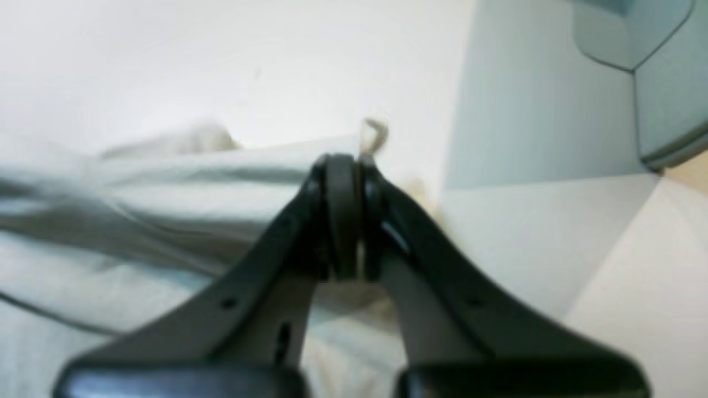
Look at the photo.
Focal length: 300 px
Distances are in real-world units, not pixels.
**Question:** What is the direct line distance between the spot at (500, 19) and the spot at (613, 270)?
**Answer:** 10 in

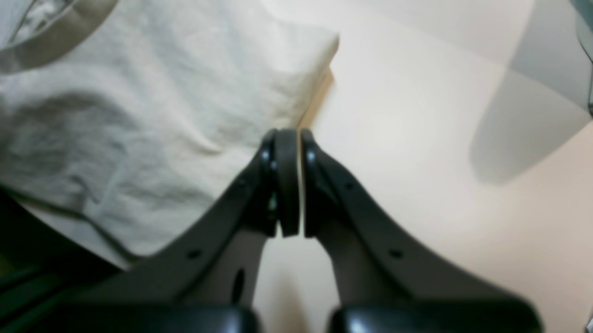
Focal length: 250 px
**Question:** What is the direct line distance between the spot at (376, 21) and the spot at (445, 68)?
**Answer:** 4 in

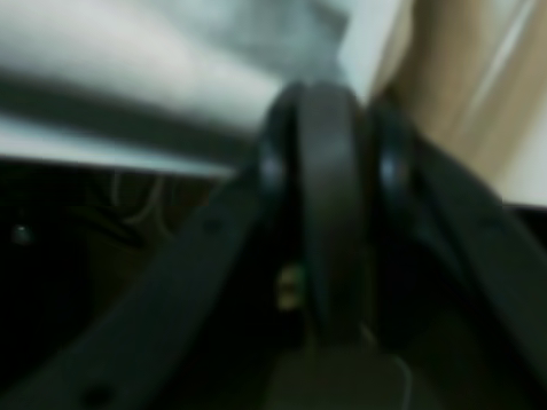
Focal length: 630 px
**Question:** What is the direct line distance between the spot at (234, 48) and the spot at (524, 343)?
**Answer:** 3 in

